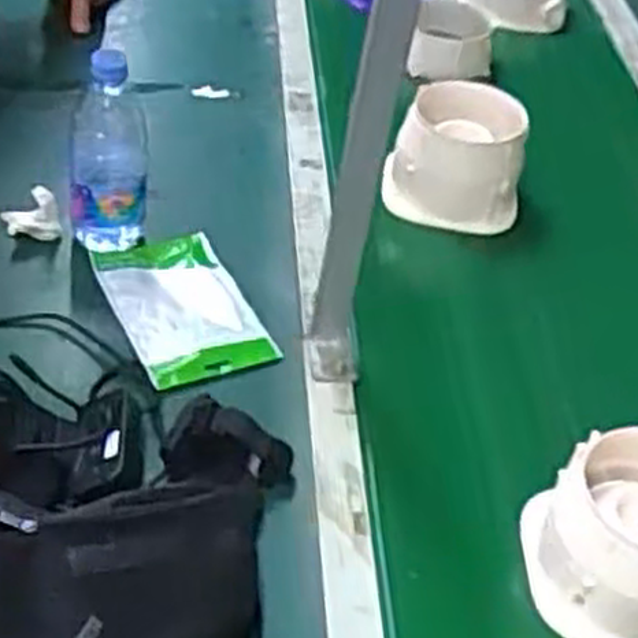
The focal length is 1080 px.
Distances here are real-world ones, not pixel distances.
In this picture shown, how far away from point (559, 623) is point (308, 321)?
31.8 centimetres

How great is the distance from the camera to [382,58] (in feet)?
2.755

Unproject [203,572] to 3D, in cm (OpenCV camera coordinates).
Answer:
(-7.8, 17.0, 71.7)

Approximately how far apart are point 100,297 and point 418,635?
404 mm

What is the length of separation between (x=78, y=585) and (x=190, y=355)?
283 millimetres

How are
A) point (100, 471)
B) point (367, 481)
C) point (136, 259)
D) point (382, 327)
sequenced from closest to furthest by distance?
point (100, 471), point (367, 481), point (136, 259), point (382, 327)

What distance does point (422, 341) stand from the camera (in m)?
1.054

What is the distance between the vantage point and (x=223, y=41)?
4.364ft

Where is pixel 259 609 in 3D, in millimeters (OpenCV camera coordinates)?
(-42, 200, 744)

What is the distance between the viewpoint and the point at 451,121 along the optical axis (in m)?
1.069

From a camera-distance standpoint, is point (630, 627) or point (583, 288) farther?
point (583, 288)

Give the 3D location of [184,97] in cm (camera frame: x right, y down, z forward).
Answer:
(-14.8, -24.2, 117.1)

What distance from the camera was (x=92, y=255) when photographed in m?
0.966

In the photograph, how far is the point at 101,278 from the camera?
948mm

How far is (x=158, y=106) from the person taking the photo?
1.157 metres

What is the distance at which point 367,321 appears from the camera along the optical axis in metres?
1.084

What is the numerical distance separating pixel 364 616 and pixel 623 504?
7.95 inches

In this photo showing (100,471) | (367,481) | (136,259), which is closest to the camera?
(100,471)

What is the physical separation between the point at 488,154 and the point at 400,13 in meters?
0.281

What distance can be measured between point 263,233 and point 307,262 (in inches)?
5.19

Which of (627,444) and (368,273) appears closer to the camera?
(627,444)

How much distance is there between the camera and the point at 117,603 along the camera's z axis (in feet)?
2.205

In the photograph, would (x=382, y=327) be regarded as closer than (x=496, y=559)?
No
